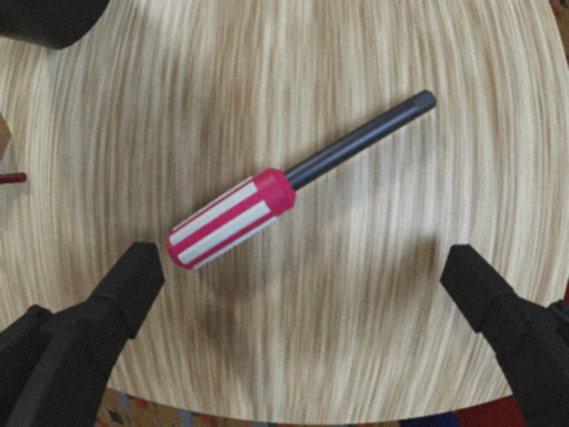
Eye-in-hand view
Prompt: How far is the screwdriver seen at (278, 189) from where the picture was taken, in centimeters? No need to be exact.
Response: Somewhere near 9 cm.

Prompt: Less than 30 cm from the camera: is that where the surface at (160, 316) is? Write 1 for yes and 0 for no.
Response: 1

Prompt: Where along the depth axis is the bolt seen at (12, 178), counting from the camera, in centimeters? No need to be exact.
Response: I'd say 11 cm.

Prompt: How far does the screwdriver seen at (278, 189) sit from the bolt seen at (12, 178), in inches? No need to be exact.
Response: ~6 in

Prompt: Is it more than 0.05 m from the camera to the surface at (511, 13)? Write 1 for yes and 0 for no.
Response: 1

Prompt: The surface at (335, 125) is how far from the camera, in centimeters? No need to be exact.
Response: Roughly 10 cm.

